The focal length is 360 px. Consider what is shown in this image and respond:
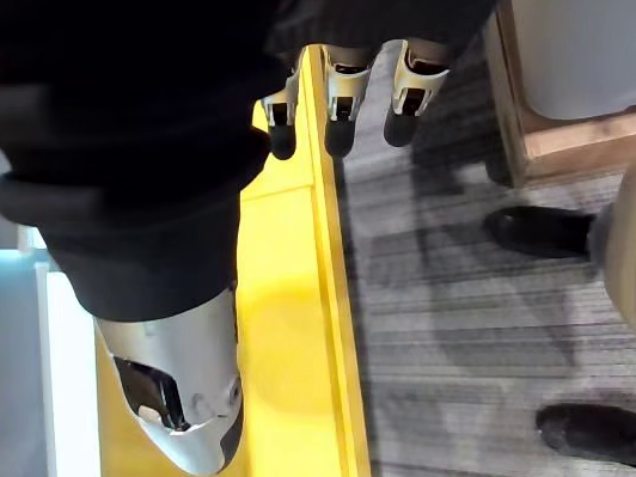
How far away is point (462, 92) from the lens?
1.940 feet

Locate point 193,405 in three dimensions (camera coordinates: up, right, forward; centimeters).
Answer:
(-3.2, -2.4, 6.7)

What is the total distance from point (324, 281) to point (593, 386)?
1.302 feet

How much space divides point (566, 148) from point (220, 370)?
1.397 feet

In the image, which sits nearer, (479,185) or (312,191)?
(312,191)

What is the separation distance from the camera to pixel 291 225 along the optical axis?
45.2 centimetres

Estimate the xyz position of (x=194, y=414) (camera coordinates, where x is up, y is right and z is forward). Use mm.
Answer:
(-34, -24, 68)

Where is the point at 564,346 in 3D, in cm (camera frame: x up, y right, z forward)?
(-14.7, 33.5, 53.4)

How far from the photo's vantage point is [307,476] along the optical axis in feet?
1.400

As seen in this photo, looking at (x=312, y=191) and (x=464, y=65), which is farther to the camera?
(x=464, y=65)

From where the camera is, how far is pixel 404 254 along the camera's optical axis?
2.018ft

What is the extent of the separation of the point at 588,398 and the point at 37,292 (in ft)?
3.492

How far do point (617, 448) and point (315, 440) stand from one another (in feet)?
1.279

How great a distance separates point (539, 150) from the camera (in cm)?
39.0

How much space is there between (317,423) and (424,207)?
1.195 feet

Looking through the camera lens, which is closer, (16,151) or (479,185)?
(16,151)

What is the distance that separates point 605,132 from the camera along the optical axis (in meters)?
0.371

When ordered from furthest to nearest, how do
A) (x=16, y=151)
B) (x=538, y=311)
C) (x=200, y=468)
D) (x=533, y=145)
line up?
1. (x=538, y=311)
2. (x=533, y=145)
3. (x=200, y=468)
4. (x=16, y=151)

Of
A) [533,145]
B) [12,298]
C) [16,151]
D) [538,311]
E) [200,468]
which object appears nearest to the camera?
[16,151]

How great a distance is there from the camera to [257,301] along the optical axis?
0.463 meters

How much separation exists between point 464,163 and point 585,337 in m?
0.290

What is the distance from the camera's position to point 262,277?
18.22 inches

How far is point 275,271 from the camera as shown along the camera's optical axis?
0.455 metres
